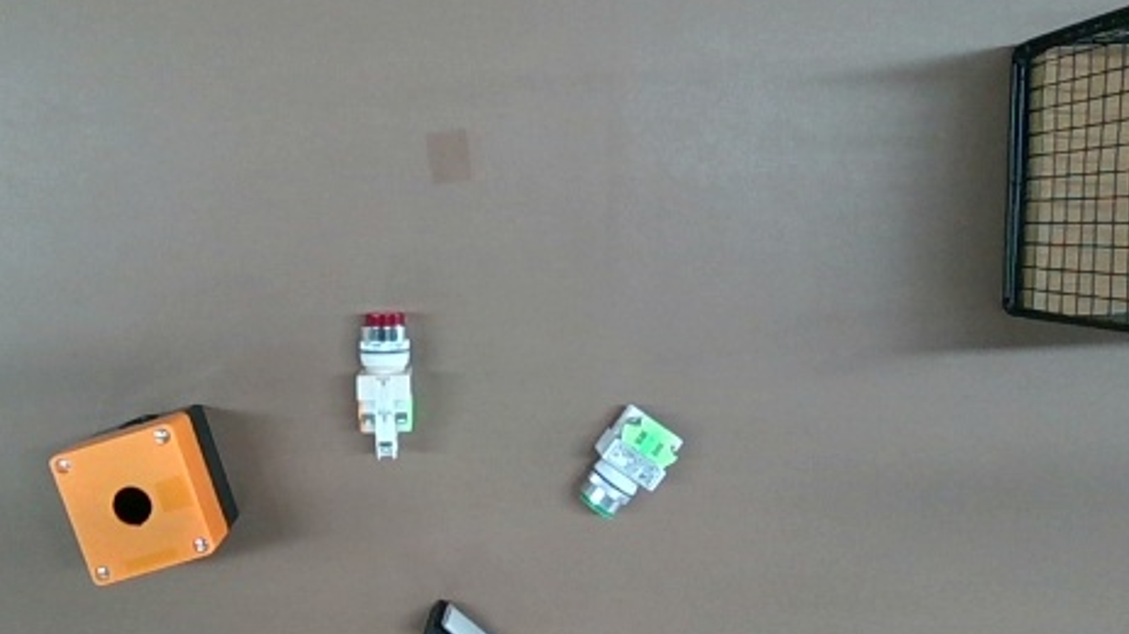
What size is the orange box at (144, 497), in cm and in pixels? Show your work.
Physical span ≈ 8.8 cm
Edge pixels: (70, 522), (223, 471)
Apparent span = sqrt((223 - 70)^2 + (522 - 471)^2) = 161 px
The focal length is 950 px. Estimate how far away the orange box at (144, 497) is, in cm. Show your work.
Depth = focal length * physical span / apparent span = 950 * 8.8 / 161 = 51.9 cm
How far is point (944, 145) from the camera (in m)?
0.551
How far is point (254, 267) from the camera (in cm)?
56.0
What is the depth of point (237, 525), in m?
0.583
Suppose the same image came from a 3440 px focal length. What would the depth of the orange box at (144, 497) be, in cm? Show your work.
Depth = focal length * physical span / apparent span = 3440 * 8.8 / 161 = 188.0 cm
